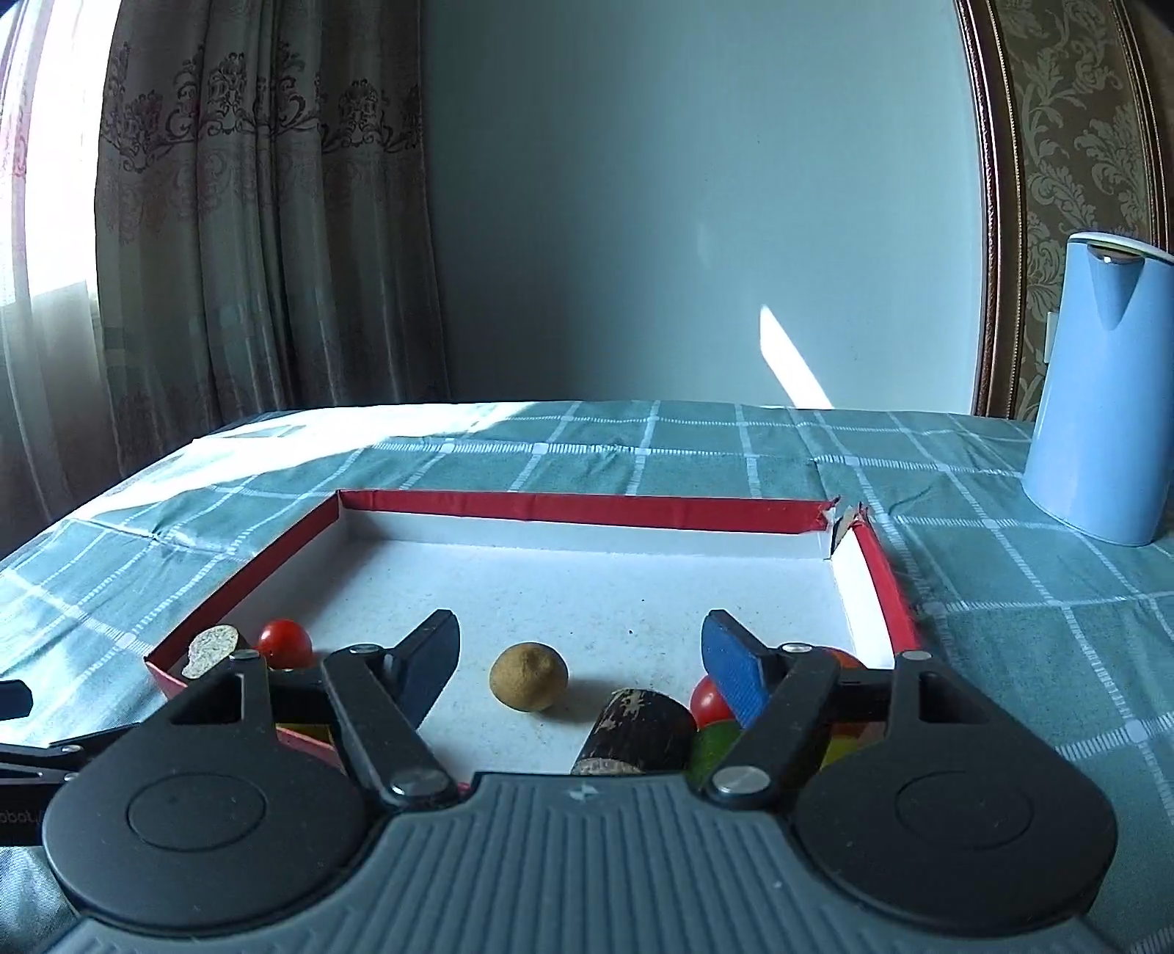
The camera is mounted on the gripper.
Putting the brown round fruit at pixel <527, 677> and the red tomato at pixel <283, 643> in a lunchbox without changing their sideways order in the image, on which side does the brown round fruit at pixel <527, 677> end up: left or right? right
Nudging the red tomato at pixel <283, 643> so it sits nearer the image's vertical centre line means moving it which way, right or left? right
